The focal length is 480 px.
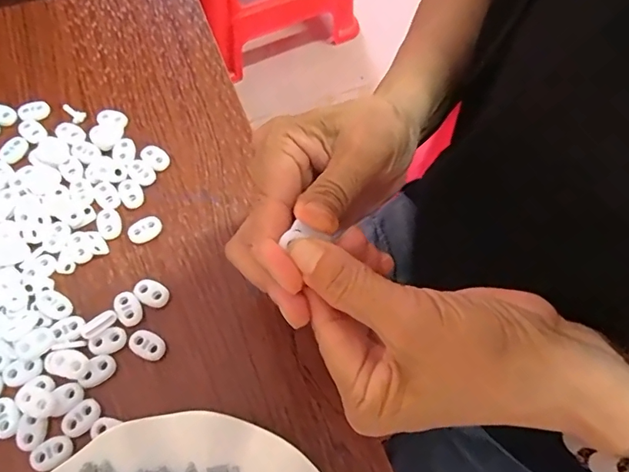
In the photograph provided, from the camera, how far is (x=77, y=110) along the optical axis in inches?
14.19

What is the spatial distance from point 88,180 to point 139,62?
0.403ft

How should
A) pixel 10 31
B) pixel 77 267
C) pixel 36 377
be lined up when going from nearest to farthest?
pixel 36 377 → pixel 77 267 → pixel 10 31

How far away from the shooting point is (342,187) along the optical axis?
22.5 cm

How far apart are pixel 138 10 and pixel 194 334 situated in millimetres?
303

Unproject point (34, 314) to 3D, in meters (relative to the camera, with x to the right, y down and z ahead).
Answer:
(-0.174, 0.049, 0.289)

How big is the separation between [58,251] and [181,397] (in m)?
0.129

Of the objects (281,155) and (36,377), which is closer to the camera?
(281,155)

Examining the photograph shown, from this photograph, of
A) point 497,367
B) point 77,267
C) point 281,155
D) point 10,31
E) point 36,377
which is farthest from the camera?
point 10,31

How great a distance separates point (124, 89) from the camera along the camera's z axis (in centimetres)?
38.6

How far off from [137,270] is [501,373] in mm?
231

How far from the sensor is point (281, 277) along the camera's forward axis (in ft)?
0.664

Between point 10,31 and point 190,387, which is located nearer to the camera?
point 190,387

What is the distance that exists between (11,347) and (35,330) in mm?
17

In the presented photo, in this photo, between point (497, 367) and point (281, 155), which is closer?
point (497, 367)

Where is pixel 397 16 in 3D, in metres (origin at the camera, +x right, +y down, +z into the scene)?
(0.361, -0.970, 2.213)

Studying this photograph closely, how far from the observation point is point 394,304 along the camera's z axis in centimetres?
17.8

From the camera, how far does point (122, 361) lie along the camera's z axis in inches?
11.24

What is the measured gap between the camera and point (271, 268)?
0.667ft

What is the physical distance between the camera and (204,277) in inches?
12.39

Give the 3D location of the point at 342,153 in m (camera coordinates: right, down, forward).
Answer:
(0.012, -0.038, 0.228)

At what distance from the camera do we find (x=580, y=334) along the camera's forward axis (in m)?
0.189

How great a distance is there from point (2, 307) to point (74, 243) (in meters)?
0.058
